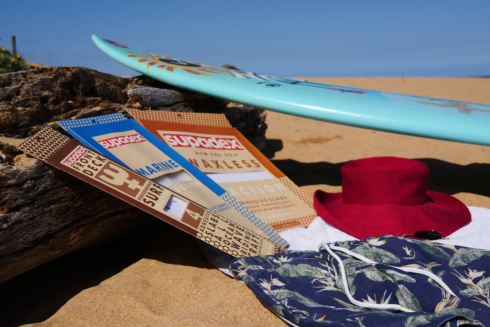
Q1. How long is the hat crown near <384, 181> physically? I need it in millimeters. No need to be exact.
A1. 168 mm

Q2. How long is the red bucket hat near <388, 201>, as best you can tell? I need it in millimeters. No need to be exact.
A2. 306 mm

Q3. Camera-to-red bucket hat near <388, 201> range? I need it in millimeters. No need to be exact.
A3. 893 mm

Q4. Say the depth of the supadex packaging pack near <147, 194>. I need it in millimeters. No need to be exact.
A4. 745 mm

